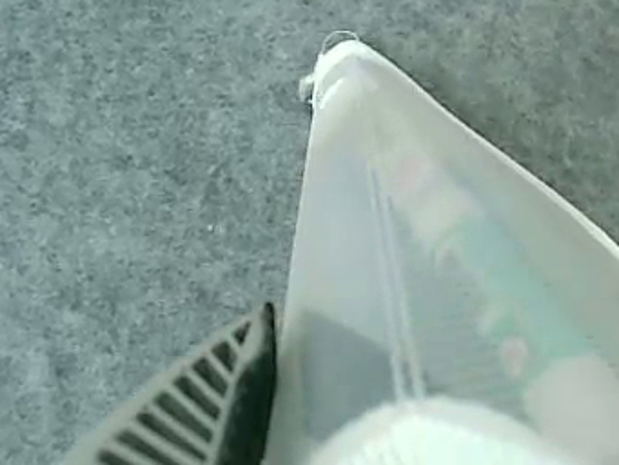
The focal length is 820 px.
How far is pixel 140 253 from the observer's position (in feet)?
0.873

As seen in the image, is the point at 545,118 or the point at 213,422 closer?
the point at 213,422

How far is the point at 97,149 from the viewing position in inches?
10.38

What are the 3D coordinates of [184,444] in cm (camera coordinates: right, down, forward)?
(-1.6, 2.7, 10.5)

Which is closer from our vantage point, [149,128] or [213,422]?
[213,422]

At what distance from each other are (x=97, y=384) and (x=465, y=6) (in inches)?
6.74

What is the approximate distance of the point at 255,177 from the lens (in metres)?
0.267

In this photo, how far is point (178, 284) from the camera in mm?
267

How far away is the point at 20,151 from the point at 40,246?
0.030 meters

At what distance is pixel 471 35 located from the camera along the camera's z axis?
0.270m

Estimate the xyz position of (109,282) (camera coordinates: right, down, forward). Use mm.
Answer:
(-63, 16, 266)

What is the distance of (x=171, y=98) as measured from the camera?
10.41 inches

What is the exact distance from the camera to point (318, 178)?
0.256 metres

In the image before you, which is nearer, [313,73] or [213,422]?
[213,422]

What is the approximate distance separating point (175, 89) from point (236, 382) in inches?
6.39

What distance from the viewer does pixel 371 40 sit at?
0.268 m

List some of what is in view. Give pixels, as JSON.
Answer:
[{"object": "pouch wall", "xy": [605, 333]}]

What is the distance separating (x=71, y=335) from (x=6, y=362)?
0.021 meters
